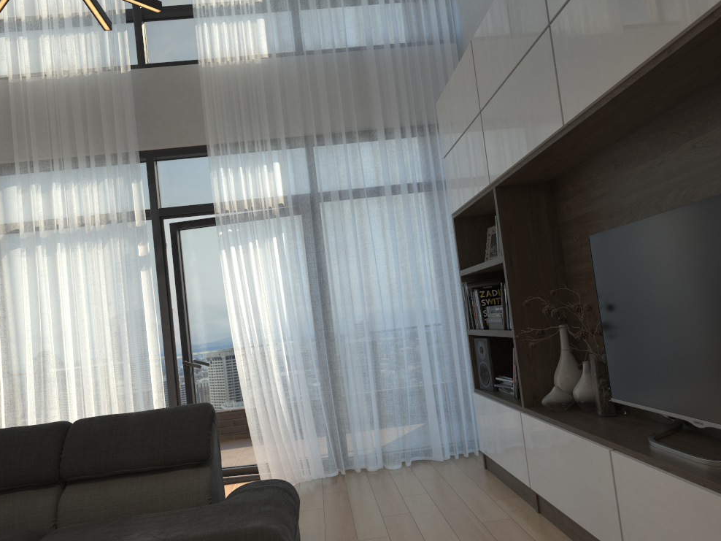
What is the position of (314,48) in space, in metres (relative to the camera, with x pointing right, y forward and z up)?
(-0.34, 4.73, 1.62)

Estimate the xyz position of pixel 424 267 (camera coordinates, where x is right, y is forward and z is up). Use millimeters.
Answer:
(463, 4688, 21)

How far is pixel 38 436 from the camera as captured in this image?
2.90 metres

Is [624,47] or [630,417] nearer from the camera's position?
[624,47]

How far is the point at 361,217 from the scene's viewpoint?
471 cm

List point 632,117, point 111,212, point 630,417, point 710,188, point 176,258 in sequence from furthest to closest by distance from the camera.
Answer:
point 176,258
point 111,212
point 630,417
point 632,117
point 710,188

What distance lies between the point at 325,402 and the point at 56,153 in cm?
258

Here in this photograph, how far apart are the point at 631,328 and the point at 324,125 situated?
113 inches

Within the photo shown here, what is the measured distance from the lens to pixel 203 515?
2.44 metres

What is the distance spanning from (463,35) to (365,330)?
7.55ft

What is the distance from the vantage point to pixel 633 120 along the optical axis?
2.34m

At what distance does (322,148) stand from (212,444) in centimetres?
250

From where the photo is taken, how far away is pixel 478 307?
4.00 m

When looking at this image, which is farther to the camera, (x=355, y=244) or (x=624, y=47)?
(x=355, y=244)

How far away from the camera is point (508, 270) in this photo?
3.34 metres

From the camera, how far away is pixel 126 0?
1.73 m

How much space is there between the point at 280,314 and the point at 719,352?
3035mm

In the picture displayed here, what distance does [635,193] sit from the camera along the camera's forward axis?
102 inches

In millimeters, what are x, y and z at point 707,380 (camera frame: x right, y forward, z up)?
(1080, 2008, -341)

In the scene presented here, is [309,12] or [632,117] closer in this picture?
[632,117]

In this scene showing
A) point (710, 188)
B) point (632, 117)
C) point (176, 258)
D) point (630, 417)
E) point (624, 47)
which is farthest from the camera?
point (176, 258)

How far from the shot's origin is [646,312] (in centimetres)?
233

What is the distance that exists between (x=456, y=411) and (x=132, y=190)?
9.21ft
